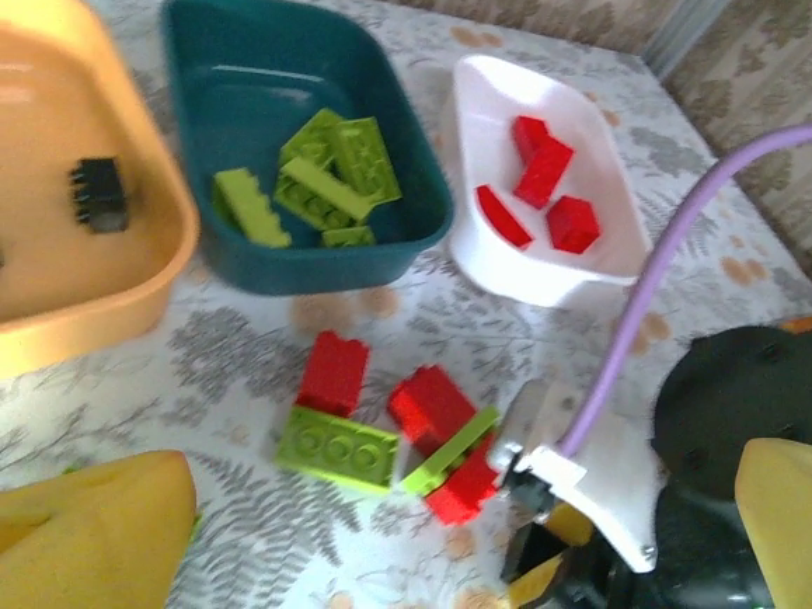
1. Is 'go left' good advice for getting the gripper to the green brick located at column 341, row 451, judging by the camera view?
yes
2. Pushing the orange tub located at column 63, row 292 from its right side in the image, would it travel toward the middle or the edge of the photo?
the edge
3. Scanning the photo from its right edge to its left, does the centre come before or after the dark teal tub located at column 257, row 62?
before
